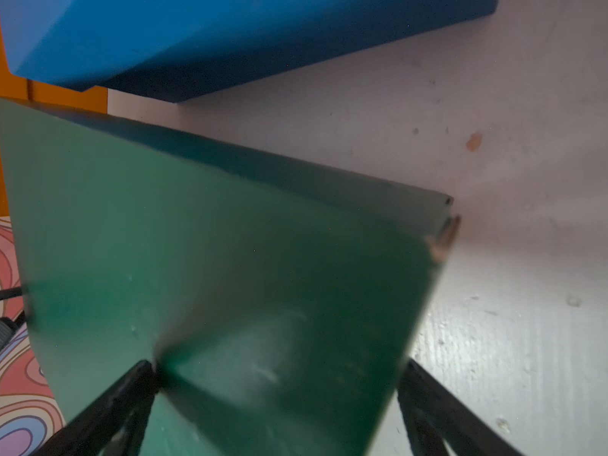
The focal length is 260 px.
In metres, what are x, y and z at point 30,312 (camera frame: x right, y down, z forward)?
(-0.240, 0.069, 0.202)

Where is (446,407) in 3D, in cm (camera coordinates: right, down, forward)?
(4.0, 4.8, 7.8)

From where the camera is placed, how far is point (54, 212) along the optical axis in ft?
0.43

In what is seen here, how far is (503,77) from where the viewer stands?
0.12 m

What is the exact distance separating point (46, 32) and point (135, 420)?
0.516ft

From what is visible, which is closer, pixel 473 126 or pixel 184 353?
pixel 184 353

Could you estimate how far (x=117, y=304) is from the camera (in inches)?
4.06

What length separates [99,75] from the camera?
15.3 cm

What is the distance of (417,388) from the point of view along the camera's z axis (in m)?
0.09

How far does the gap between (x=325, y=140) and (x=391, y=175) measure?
0.153 ft

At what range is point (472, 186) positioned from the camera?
13.3cm

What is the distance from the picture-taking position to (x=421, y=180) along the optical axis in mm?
144

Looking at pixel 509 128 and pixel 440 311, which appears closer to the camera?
pixel 509 128

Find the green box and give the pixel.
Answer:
(201,244)

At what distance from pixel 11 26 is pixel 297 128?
172 millimetres

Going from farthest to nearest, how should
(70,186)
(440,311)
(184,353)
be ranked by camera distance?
(440,311) → (70,186) → (184,353)

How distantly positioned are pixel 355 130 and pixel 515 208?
8.6 centimetres

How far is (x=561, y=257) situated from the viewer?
12.1cm
